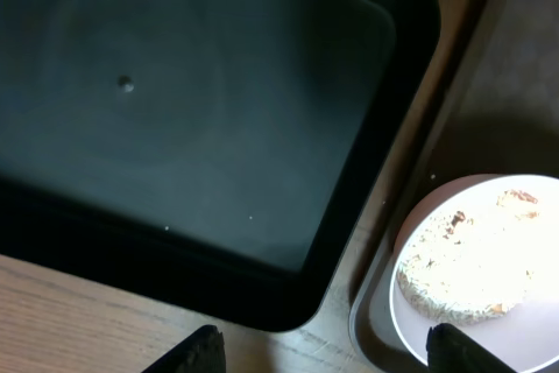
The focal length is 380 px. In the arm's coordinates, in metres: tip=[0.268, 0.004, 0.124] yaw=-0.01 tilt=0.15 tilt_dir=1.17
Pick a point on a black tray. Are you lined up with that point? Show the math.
Black tray: pixel (13, 39)
Going straight down, the gripper lands at: (308, 197)
Error right in the picture ≈ -0.150 m
Error up in the picture ≈ 0.085 m
Picture right, in the arm's axes = (cos(yaw), sin(yaw)) = (cos(-0.01), sin(-0.01)) = (1.000, -0.010)
Picture up, in the arm's axes = (-sin(yaw), cos(yaw)) = (0.010, 1.000)
Move = error right · picture right + error up · picture up = -0.150 · (1.000, -0.010) + 0.085 · (0.010, 1.000) = (-0.149, 0.087) m
New position = tip + move = (0.268, 0.004) + (-0.149, 0.087) = (0.119, 0.091) m
Length of the move = √((-0.149)² + 0.087²) = 0.173 m
Lined up (within 0.02 m)? 0.173 ≥ 0.02, so no
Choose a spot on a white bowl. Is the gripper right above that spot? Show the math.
White bowl: pixel (536, 333)
Going straight down, the gripper lands at: (308, 197)
Error right in the picture ≈ 0.127 m
Error up in the picture ≈ -0.068 m
Picture right, in the arm's axes = (cos(yaw), sin(yaw)) = (cos(-0.01), sin(-0.01)) = (1.000, -0.010)
Picture up, in the arm's axes = (-sin(yaw), cos(yaw)) = (0.010, 1.000)
Move = error right · picture right + error up · picture up = 0.127 · (1.000, -0.010) + (-0.068) · (0.010, 1.000) = (0.126, -0.069) m
New position = tip + move = (0.268, 0.004) + (0.126, -0.069) = (0.394, -0.065) m
Length of the move = √(0.126² + (-0.069)²) = 0.144 m
Lined up (within 0.02 m)? 0.144 ≥ 0.02, so no
